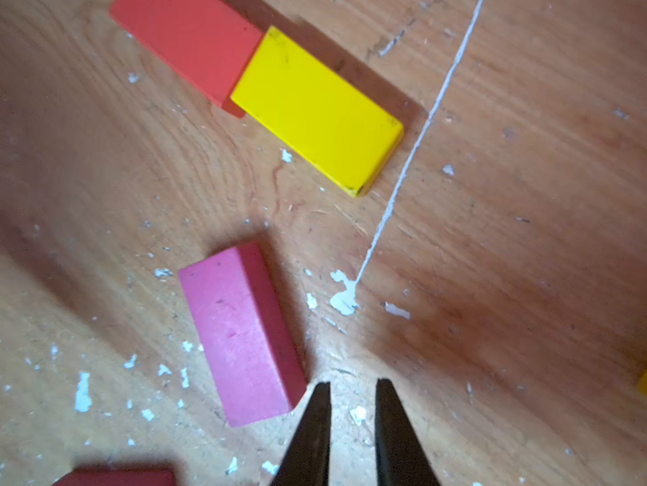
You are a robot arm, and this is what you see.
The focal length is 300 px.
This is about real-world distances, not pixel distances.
**Tell me the distance between the spot at pixel [324, 298] and the spot at pixel [599, 418].**
approximately 106 millimeters

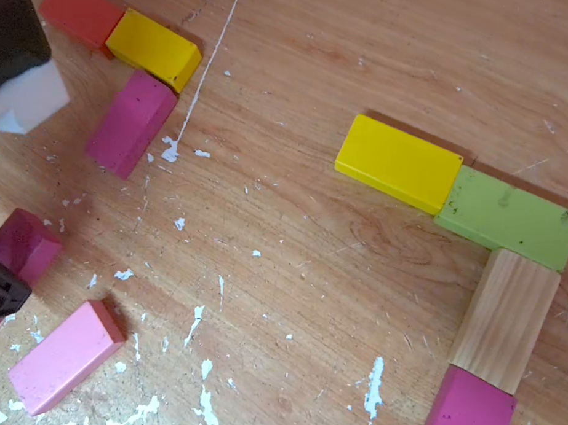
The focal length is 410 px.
**Tell me the distance between the spot at pixel [8, 309] and the spot at pixel [402, 265].**
approximately 230 millimeters

